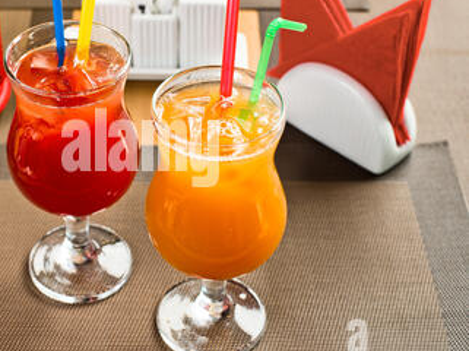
(1) Is the beige woven mat near (121, 334) more than 600 mm from where the picture was taken? (Y/N)
Solution: Y
(2) Tell me the distance from the viewpoint to the red cocktail in glass near (73, 157). Answer in millimetres. Roughly is fine.
Solution: 835 mm
(3) Find the real distance, not the image one, between the beige woven mat near (121, 334) and the surface at (463, 307). Answer in millimetres. Roughly is fine.
Solution: 230 mm
(4) How far does the camera sit from the ice filled drink near (215, 206) in millimetres? Roughly is fine.
Solution: 793 mm
